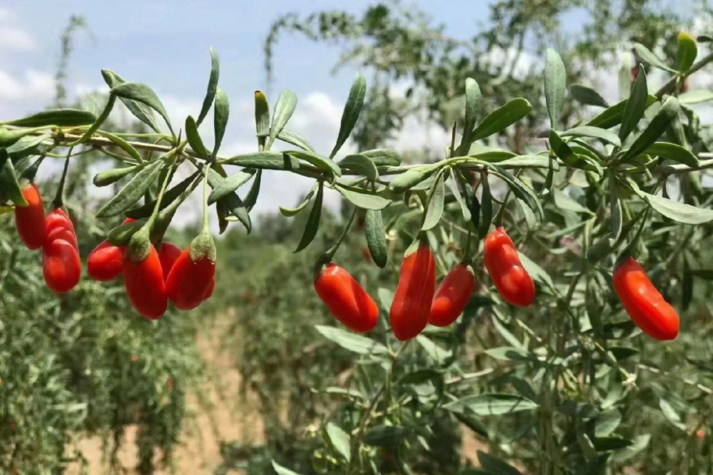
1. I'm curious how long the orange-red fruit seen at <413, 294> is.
Roughly 0.020 m.
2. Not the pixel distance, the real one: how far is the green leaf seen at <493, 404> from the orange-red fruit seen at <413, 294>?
Close to 0.111 m.
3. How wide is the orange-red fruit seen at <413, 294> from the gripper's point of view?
0.008 m wide.
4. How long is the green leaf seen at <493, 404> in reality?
My estimate is 0.026 m.
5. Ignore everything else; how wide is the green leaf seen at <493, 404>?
Approximately 0.006 m.
